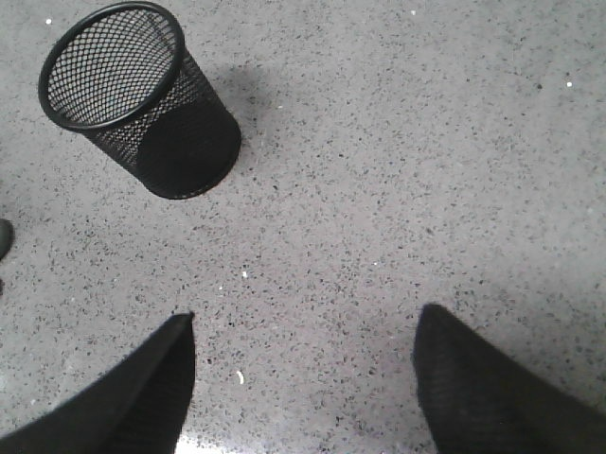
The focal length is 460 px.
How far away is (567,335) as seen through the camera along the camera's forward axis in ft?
0.789

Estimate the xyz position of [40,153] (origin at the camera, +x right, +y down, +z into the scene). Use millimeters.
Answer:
(-217, -52, 380)

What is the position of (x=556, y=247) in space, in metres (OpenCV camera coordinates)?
(0.138, 0.017, 0.259)

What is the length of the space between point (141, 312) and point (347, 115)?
19.2cm

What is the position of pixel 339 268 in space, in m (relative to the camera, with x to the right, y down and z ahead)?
(0.020, 0.031, 0.283)

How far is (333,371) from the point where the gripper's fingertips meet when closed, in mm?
154

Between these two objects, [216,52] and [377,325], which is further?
[216,52]

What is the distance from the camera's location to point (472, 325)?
0.830 feet

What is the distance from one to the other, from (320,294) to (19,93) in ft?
1.105

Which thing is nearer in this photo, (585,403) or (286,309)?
(585,403)

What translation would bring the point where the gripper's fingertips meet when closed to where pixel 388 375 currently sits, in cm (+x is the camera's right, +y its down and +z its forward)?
(4.4, 5.4, 13.5)

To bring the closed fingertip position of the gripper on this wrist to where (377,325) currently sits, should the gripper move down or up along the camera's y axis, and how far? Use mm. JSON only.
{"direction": "down", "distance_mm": 30}

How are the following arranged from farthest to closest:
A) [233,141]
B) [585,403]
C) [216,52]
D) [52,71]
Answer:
[216,52]
[233,141]
[52,71]
[585,403]

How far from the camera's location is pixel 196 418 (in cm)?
26.6

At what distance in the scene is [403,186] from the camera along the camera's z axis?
0.968 ft

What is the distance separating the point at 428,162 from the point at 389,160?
0.081 feet

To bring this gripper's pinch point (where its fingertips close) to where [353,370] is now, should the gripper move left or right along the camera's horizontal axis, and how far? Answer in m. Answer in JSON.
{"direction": "right", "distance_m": 0.025}

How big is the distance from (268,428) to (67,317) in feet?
0.518

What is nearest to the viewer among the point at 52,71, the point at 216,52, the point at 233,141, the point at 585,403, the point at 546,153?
the point at 585,403

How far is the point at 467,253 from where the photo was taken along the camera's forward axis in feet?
0.882

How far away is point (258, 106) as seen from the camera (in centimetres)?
34.9

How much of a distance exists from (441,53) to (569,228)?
0.149 m

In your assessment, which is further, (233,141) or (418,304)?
(233,141)

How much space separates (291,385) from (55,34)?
392 millimetres

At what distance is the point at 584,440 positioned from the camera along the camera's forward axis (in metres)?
0.060

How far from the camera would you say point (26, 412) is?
29.2cm

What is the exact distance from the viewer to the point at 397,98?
32.3 cm
